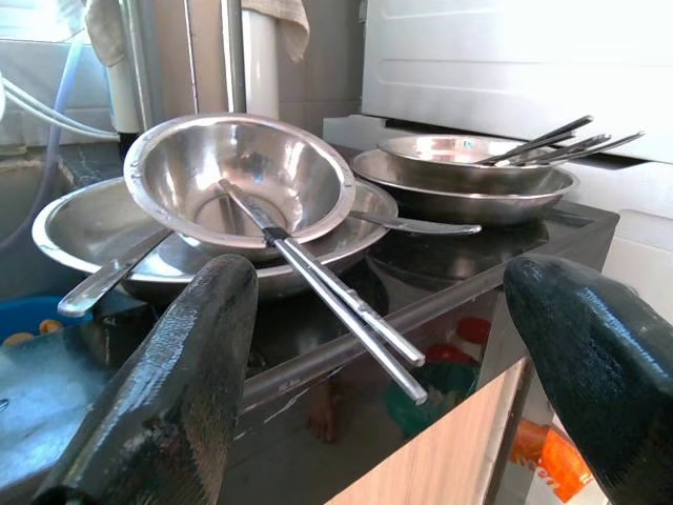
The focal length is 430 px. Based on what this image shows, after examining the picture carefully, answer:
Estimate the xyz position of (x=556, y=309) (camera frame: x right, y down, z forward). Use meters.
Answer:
(0.041, 0.012, 0.077)

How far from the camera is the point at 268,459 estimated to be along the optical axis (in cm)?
17.6

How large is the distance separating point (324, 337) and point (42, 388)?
107 mm

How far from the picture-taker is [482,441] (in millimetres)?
387

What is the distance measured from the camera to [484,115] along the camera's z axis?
50.3 cm

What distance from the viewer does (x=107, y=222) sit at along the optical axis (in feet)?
0.804

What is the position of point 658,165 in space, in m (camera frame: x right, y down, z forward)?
(0.294, -0.073, 0.375)

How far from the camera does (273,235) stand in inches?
7.53

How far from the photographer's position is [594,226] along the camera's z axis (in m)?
0.336

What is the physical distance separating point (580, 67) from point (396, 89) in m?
0.246

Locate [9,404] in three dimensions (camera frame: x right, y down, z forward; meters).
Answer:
(-0.109, 0.053, 0.142)

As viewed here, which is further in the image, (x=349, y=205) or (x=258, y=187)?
(x=258, y=187)

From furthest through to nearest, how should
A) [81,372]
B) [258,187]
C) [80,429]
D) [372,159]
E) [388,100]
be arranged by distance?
1. [388,100]
2. [372,159]
3. [258,187]
4. [81,372]
5. [80,429]

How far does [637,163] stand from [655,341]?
0.426 metres

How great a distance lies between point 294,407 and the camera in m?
0.173

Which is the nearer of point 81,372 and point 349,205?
point 81,372

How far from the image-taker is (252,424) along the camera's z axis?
16.1 cm

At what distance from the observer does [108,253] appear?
22.4 cm

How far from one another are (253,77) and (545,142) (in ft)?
1.342

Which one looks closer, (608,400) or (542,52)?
(608,400)

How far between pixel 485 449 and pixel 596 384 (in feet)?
1.281

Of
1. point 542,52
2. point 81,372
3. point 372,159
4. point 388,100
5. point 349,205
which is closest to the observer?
point 81,372

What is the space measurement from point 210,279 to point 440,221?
0.829 feet
